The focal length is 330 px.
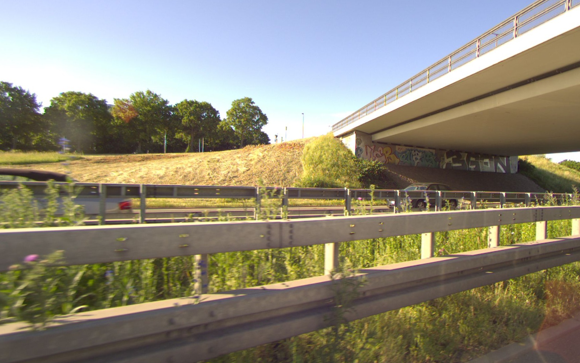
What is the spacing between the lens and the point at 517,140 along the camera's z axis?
32143 mm

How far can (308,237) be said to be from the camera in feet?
8.11

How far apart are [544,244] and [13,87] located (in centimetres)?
8780

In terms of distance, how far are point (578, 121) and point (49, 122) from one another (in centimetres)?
7939

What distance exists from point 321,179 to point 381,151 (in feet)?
44.9

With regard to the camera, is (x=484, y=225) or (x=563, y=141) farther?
(x=563, y=141)

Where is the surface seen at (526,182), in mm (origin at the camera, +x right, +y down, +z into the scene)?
(34572, 138, 48348)

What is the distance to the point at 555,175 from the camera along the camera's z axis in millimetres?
55781

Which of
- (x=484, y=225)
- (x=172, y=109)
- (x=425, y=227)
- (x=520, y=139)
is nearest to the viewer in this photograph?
(x=425, y=227)

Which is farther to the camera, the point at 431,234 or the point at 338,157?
the point at 338,157

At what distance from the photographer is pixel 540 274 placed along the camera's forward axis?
4449 millimetres

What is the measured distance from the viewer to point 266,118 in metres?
69.4

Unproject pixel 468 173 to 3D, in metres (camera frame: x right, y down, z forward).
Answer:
(23.15, -0.98, 42.95)

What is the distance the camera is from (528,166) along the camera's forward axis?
2073 inches

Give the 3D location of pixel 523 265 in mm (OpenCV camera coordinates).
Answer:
(2687, 928, 3802)

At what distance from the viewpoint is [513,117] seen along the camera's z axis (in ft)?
68.2

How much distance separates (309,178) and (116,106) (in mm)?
58180

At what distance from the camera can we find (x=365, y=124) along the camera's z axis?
31948 mm

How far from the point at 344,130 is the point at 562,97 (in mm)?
22677

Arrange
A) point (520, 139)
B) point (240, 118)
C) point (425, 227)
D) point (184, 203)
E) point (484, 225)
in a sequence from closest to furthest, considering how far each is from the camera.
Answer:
1. point (425, 227)
2. point (484, 225)
3. point (184, 203)
4. point (520, 139)
5. point (240, 118)

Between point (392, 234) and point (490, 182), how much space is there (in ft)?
154

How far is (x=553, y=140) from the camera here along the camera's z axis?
32.8 meters

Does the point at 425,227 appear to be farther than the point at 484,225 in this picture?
No
